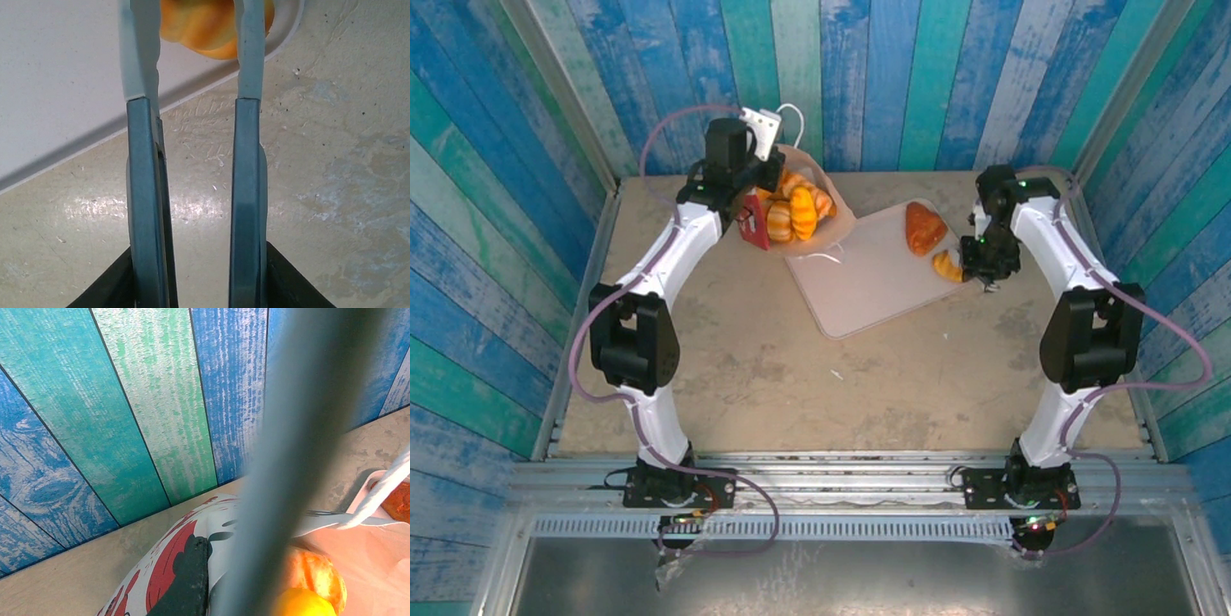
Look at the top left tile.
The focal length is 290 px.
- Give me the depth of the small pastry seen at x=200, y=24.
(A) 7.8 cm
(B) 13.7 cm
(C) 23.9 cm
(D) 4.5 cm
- (B)
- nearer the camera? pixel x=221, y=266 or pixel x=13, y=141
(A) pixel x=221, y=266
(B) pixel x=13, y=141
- (B)
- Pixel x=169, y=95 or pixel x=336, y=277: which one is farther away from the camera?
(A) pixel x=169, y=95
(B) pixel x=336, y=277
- (B)
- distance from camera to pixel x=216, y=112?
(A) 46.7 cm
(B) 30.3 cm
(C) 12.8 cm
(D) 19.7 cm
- (D)
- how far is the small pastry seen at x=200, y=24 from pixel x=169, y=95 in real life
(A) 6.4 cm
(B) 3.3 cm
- (A)
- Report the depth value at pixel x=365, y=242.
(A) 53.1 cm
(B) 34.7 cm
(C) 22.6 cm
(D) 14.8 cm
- (C)
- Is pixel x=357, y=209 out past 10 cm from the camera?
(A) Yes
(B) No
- (A)
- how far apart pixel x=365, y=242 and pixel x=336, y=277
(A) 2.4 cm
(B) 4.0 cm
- (B)
